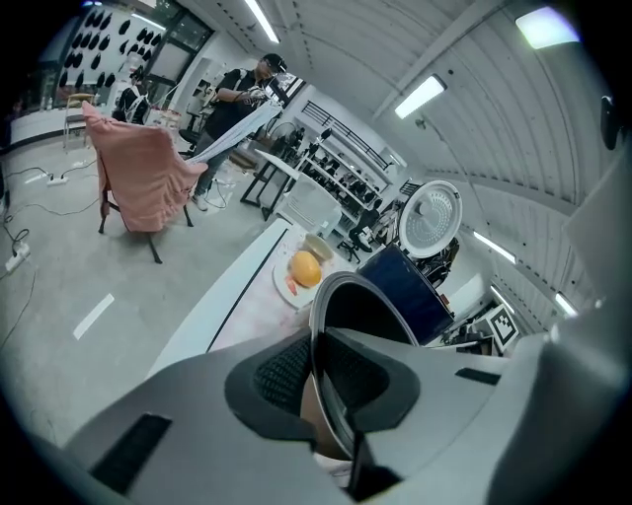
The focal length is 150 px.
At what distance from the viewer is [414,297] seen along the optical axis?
0.277 m

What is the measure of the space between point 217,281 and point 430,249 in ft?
2.089

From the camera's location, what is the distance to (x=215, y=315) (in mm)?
189

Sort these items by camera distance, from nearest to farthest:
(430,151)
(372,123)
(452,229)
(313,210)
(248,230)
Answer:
1. (452,229)
2. (313,210)
3. (248,230)
4. (430,151)
5. (372,123)

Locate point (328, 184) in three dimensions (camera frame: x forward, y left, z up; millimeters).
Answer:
(3543, -330, 1781)

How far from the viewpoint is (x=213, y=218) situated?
1.367 meters

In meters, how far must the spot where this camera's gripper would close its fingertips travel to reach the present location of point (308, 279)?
0.222

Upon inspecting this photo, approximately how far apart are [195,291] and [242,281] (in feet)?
2.875

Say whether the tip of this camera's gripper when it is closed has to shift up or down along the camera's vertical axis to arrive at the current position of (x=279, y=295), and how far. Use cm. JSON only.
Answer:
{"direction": "down", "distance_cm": 2.8}

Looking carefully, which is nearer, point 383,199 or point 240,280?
point 240,280

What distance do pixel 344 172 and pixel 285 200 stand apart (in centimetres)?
250.9

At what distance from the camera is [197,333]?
154mm

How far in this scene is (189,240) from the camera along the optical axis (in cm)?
101.4

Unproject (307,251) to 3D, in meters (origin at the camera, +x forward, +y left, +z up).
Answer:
(0.428, 0.022, 0.013)

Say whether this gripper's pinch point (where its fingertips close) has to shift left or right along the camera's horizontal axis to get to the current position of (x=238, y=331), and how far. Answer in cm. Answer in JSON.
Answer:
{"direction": "left", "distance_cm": 12.2}

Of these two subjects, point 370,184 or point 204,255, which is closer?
point 204,255

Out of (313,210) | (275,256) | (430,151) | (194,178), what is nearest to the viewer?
(275,256)

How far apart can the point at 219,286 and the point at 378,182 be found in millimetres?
3994

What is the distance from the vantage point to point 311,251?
420 mm

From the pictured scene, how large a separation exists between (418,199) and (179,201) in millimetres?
1275

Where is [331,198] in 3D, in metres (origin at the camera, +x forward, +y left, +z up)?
(1.300, -0.145, 0.516)

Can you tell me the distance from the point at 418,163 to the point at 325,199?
3.471 m

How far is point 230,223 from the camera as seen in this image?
4.908 ft

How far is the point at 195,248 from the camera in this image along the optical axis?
1.016m

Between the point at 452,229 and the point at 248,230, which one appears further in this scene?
the point at 248,230

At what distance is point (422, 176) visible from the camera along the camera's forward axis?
10.145 ft

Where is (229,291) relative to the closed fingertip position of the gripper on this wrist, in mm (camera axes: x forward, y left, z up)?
(119, 153, -8)
